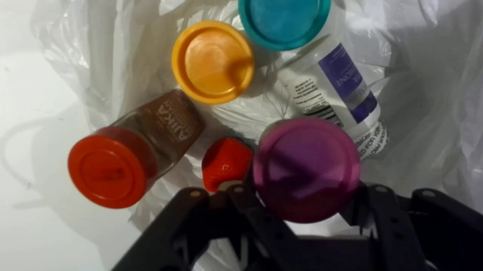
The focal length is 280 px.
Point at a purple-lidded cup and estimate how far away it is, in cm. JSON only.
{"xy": [305, 169], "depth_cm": 13.2}
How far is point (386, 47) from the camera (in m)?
0.20
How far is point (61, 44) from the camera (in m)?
0.17
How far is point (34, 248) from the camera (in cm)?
33.5
